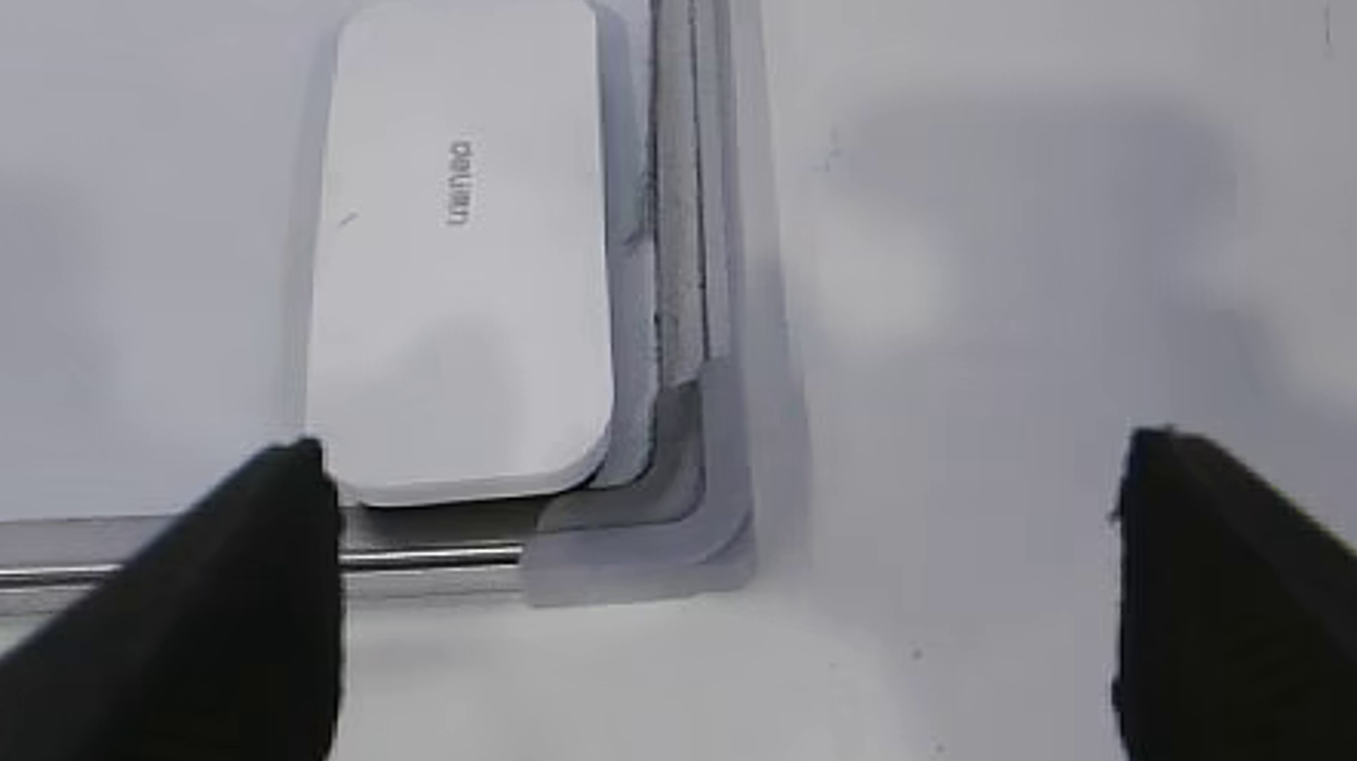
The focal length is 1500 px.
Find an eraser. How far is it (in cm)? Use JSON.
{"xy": [465, 247], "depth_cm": 32.7}
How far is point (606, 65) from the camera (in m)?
0.384
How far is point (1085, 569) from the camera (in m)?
0.315
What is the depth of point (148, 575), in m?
0.095
